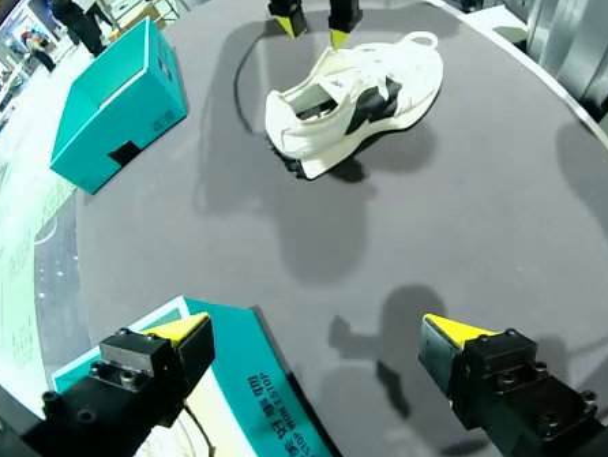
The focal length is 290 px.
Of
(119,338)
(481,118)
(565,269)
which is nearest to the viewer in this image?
(119,338)

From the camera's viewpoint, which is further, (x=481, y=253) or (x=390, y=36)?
(x=390, y=36)

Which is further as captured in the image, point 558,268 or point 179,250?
point 179,250

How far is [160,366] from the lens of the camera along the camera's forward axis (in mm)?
69

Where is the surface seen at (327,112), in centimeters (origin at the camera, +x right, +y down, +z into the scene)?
(3.0, -15.7, 36.8)

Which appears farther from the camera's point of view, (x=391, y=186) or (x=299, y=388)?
(x=391, y=186)

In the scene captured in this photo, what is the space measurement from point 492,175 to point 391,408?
12.57 inches

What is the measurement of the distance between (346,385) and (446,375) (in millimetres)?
245

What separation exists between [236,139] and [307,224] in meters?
0.20

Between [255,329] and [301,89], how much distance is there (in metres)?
0.30

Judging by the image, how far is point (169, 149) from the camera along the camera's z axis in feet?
1.62

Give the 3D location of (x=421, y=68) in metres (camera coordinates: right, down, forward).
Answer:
(0.162, -0.225, 0.337)

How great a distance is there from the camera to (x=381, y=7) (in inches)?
19.63

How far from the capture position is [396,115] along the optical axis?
0.35m

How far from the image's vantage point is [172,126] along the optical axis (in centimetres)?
51.5

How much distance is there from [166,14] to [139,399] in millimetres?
3487

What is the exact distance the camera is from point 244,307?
0.35 metres

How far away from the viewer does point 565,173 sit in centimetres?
28.6

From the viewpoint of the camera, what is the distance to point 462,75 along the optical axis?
1.258 ft

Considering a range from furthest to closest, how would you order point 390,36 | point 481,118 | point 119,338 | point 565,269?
point 390,36
point 481,118
point 565,269
point 119,338

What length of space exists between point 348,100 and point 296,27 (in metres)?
0.10

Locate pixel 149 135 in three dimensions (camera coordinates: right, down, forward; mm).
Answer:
(-315, -180, 499)

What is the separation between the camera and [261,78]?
491 mm
